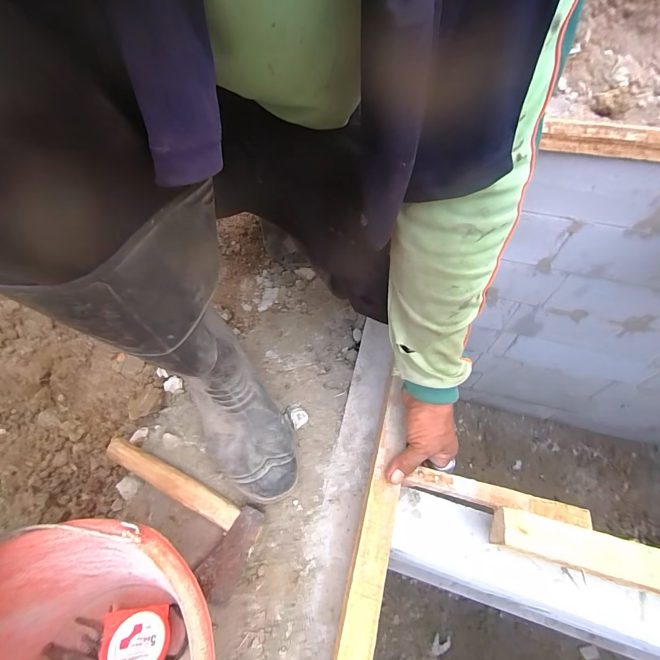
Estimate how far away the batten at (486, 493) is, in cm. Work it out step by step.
Edges: (410, 476), (592, 522)
Actual size ~ 21.9 cm
Size in the image = sqrt((592 - 410)**2 + (522 - 476)**2) = 188 px
Focal length ~ 330 px
Distance from the camera = focal length * actual size / size in the image = 330 * 21.9 / 188 = 38.4 cm
